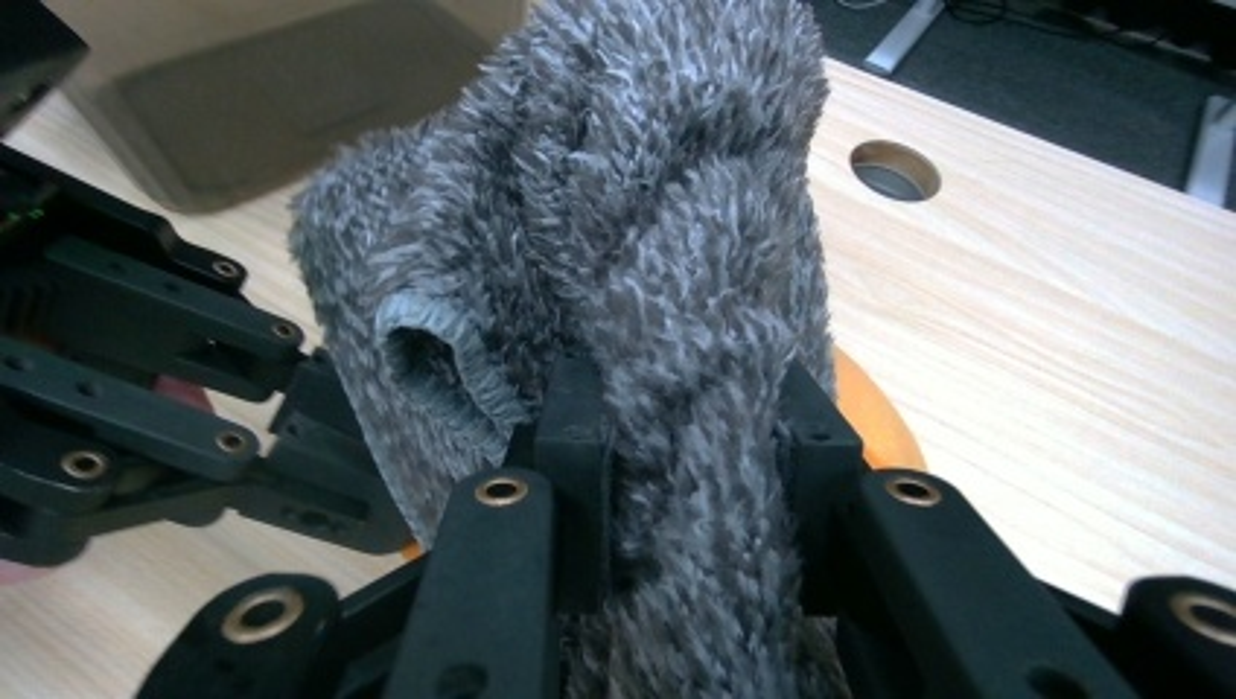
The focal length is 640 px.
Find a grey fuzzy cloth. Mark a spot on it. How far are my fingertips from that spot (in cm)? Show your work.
Where the fingertips would meet: pixel (667, 386), depth ≈ 11.2 cm
Grey fuzzy cloth: pixel (581, 214), depth ≈ 8.6 cm
Forward = object depth - fingertip depth = 8.6 - 11.2 = -2.6 cm
Right of the fingertips ≈ -1.4 cm
Down from the fingertips ≈ -2.5 cm
Straight-line distance = √(forward² + right² + down²) = √((-2.6)² + (-1.4)² + (-2.5)²) = 3.9 cm
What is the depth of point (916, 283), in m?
0.296
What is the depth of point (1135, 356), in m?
0.283
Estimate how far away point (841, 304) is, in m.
0.285
